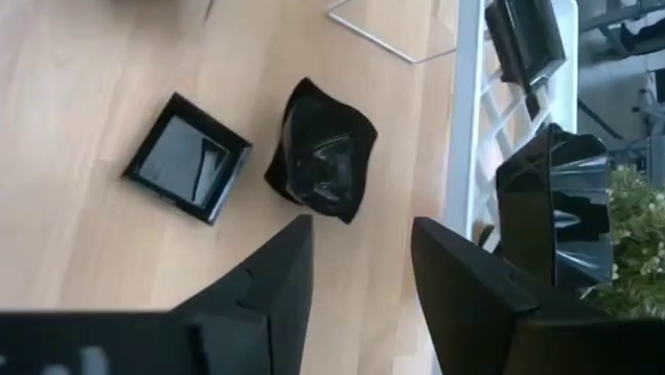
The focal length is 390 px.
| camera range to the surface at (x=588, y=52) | 3.05 metres. |
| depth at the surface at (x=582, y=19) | 2.94 metres. |
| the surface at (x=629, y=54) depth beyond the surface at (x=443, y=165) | 2.63 metres. |
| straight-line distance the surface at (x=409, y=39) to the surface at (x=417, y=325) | 0.30 metres. |
